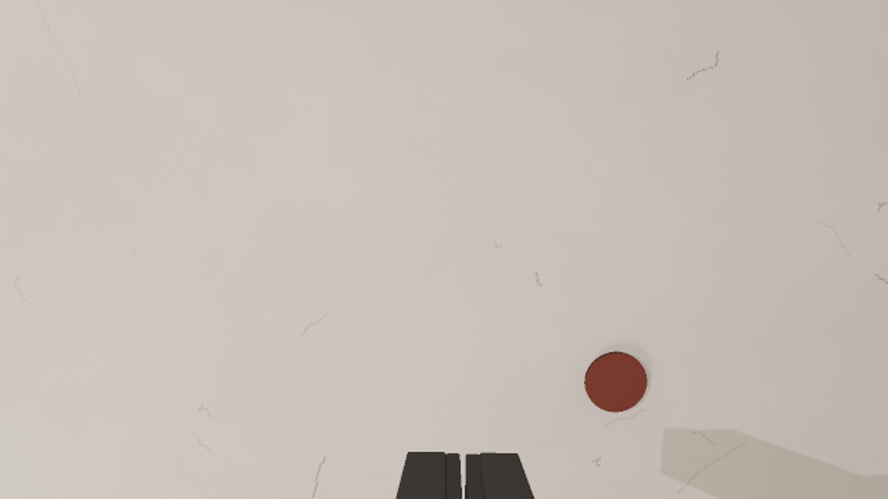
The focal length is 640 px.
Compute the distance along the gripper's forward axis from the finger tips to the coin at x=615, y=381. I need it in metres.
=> 0.075 m.
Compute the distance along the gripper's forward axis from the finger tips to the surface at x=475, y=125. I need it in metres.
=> 0.076 m.
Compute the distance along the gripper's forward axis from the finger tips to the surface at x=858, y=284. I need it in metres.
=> 0.078 m.
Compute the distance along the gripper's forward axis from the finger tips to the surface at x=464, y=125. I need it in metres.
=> 0.076 m.
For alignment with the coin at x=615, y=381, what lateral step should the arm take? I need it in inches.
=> Right by 1.9 in.
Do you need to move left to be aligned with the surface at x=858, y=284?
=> No.
